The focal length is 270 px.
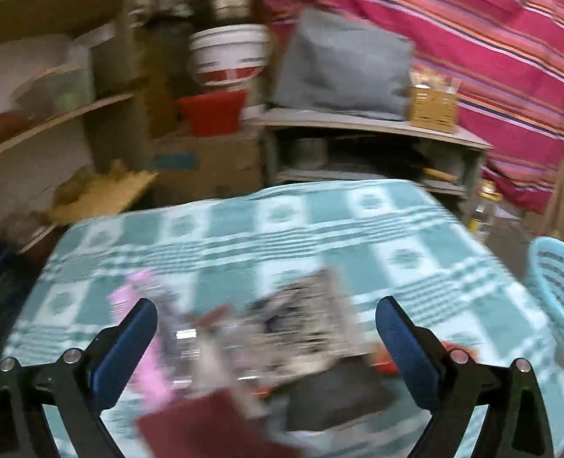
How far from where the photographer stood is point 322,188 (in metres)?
0.481

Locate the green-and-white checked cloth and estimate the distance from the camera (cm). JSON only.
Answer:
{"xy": [351, 227], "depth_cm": 40.1}

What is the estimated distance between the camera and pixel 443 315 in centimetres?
25.2

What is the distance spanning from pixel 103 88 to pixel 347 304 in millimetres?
850

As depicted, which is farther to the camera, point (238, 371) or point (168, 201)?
point (168, 201)

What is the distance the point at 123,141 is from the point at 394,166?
0.887 m

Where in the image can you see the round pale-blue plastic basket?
(559, 296)

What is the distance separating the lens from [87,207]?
57.7cm

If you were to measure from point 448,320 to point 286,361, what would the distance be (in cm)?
19.6

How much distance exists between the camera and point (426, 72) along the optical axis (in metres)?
0.832

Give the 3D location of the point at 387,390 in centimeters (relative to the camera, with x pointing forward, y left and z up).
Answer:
(16.2, -8.1, -12.0)

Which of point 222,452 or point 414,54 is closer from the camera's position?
point 222,452

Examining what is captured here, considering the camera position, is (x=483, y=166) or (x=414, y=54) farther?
(x=483, y=166)

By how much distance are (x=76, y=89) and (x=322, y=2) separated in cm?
92.7

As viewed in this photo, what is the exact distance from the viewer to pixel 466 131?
2.559 ft

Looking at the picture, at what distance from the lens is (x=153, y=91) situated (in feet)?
2.475

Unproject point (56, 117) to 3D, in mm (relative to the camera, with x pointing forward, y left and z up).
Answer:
(367, 458, 231)

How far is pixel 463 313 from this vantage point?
0.810 ft

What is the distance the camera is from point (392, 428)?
161mm
